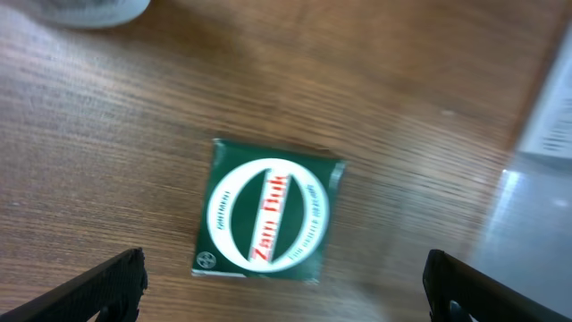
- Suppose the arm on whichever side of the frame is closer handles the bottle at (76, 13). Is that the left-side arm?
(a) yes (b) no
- a
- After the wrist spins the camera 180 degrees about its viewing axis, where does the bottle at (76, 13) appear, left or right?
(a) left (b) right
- b
